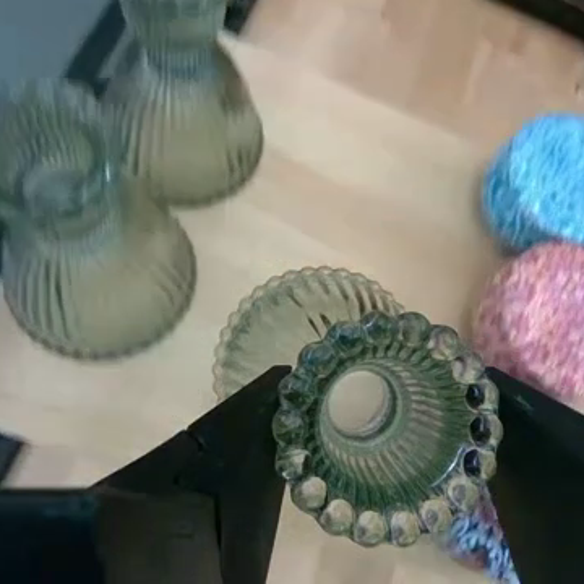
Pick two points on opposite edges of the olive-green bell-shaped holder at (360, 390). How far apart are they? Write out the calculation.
True size ≈ 3.7 cm
Edge pixels: (386, 313), (386, 541)
Size in pixels = 541 - 313 = 228 px
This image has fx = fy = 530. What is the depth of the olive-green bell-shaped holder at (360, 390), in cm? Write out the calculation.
Distance = focal length · true size / size in pixels = 530 · 3.7 / 228 = 8.6 cm
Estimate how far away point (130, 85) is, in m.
0.184
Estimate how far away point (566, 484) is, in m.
0.070
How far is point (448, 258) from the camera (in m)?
0.240
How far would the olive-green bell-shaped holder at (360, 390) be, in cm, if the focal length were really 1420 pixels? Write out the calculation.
Distance = focal length · true size / size in pixels = 1420 · 3.7 / 228 = 23.0 cm
